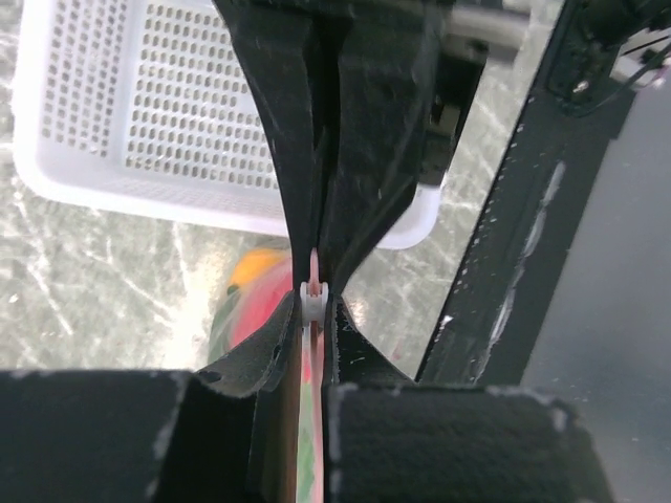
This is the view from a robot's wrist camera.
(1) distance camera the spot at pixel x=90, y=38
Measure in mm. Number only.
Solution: 366
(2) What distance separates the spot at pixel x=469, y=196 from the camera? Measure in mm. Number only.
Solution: 476
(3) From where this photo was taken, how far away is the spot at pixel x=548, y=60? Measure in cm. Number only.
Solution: 48.1
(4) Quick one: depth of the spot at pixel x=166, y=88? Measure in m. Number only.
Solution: 0.425
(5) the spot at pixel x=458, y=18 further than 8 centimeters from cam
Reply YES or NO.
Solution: YES
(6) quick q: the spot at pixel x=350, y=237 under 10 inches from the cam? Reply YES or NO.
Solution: YES
